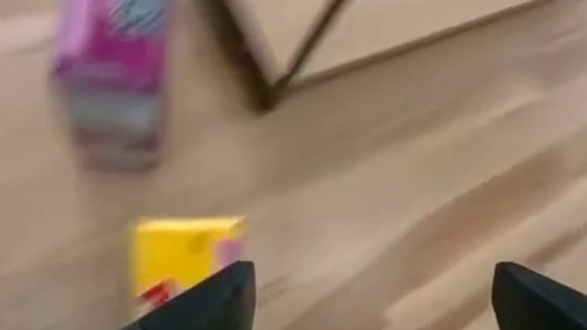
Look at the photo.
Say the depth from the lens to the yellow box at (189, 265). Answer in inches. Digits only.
7.2
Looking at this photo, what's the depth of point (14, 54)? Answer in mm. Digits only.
305
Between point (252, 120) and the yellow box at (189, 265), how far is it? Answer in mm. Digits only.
171
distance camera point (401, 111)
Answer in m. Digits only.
0.380
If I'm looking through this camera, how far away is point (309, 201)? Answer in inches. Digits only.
13.2
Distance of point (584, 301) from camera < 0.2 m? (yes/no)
yes
